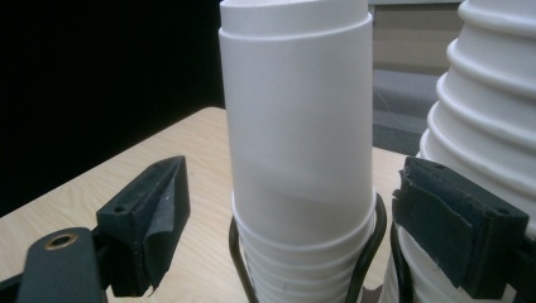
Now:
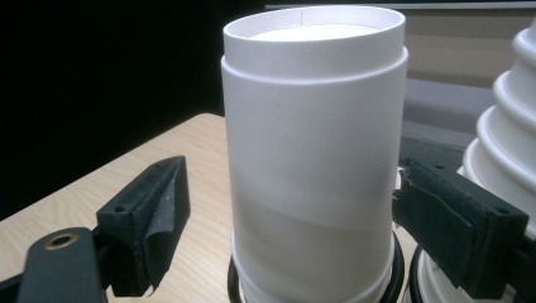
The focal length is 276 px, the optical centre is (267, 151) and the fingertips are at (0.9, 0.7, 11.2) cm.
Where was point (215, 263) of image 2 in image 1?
[219, 240]
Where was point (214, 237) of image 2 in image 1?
[219, 219]
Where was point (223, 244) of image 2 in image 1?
[227, 224]
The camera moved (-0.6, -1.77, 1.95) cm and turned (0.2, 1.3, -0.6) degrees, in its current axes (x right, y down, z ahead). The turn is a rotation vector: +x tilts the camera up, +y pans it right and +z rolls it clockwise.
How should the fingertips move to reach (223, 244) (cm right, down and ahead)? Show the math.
Match in image 1: (227, 224)
Lens distortion: small
With the camera's turn undone = (227, 224) rotated by (-0.2, -1.3, 0.6) degrees = (220, 225)
Disparity in y = 225 - 244 = -19 px
Pixels from centre = 225 - 151 = 74 px
Depth = (focal length * move down - pixels from centre * move ahead) / disparity = (276 * (-1.77) - 74 * 1.95) / (-19) = (-488.52 - 144.3) / (-19) = -632.82 / (-19) = 33.3 cm
Right of the camera = (x - centre x) * depth / focal length = (223 - 267) * 33.3 / 276 = -5.3 cm
Down from the camera = (y - centre y) * depth / focal length = (244 - 151) * 33.3 / 276 = 11.2 cm
From the fingertips = (right, down, depth) - fingertips = (-5.3, 11.2, 33.3) - (0.9, 0.7, 11.2) = (-6.2, 10.5, 22.1) cm
Is that point where the fingertips would close? no
